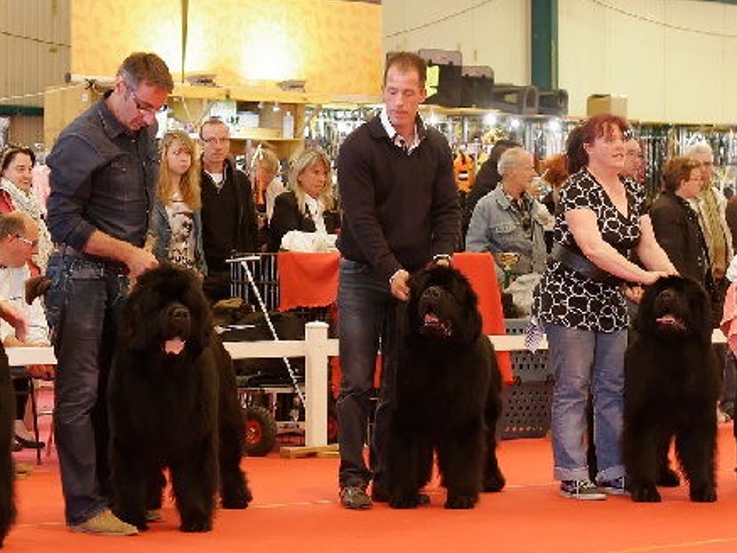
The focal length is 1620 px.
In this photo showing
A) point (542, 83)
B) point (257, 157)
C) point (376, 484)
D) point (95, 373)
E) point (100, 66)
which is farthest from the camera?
point (542, 83)

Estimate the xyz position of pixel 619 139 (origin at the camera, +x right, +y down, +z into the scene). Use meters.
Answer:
(1.05, -0.57, 6.76)

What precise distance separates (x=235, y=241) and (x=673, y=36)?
16.2 metres

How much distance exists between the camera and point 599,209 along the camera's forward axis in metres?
6.70

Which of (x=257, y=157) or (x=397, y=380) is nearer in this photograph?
(x=397, y=380)

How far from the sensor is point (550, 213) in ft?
34.6

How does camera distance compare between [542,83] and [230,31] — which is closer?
[230,31]

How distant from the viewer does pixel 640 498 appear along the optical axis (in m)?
6.71

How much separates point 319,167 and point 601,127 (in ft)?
11.1

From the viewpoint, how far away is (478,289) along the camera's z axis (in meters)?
8.82

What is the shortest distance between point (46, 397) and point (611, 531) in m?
6.99

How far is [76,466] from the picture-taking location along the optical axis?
219 inches

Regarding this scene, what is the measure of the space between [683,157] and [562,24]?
13393 mm

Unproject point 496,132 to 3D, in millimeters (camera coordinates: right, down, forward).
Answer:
(1290, -1452, 16361)

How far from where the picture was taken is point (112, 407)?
566 centimetres

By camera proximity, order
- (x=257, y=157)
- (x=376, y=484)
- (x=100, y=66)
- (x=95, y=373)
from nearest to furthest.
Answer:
(x=95, y=373)
(x=376, y=484)
(x=257, y=157)
(x=100, y=66)

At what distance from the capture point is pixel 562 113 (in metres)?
18.6

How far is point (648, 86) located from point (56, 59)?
9.51 metres

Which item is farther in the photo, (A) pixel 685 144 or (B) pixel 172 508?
(A) pixel 685 144

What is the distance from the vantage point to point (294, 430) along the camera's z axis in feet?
29.8

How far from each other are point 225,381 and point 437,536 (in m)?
1.19

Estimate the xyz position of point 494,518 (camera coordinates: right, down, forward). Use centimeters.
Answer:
(49, 93, 624)

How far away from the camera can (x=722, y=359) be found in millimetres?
10239
